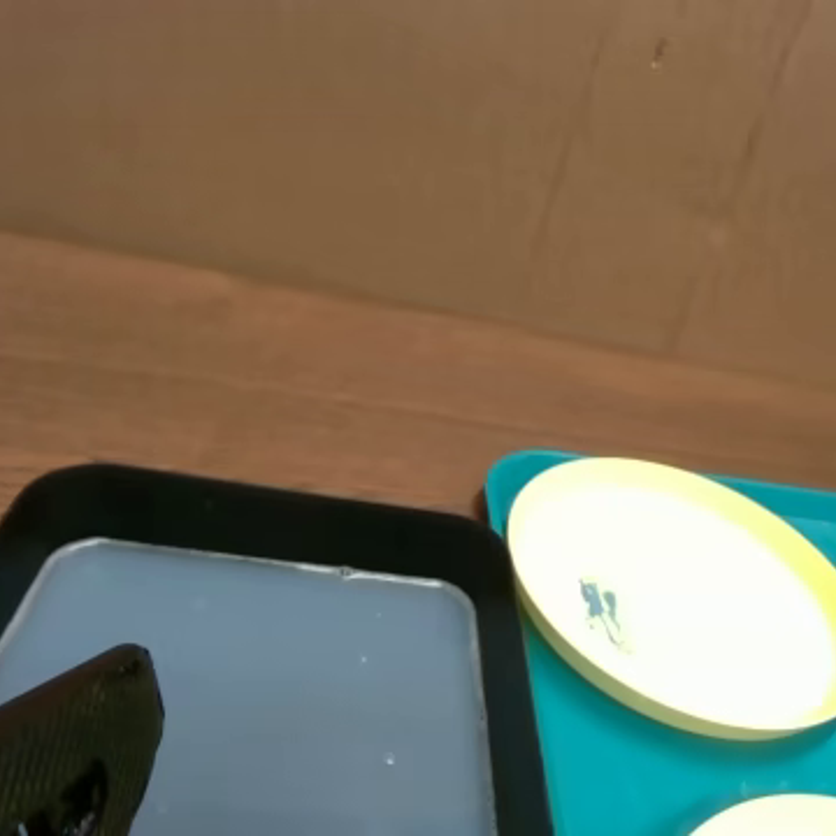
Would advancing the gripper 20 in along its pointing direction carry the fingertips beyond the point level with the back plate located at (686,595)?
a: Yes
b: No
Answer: a
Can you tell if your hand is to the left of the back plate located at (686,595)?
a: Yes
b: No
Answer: a
